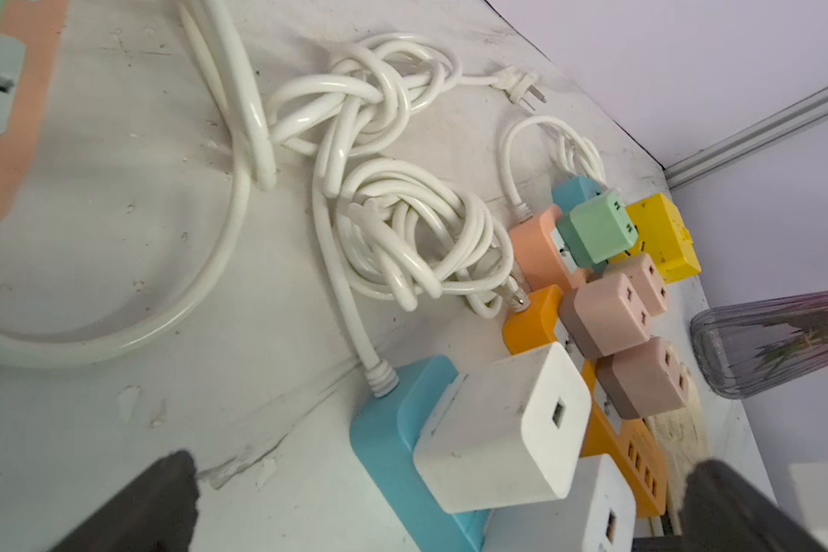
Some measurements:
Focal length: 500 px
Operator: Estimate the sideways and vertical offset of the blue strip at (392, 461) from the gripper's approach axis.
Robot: left by 0.023 m, down by 0.098 m
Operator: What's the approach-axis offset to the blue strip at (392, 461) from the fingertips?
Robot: 0.081 m
